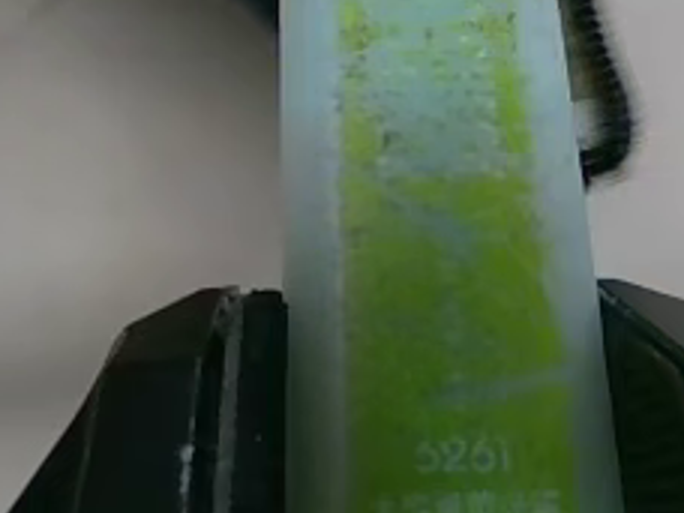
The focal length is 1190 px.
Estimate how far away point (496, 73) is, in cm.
9.8
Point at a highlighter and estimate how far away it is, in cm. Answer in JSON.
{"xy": [442, 232], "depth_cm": 9.1}
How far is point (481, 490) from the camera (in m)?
0.08
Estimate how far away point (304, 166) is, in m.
0.10
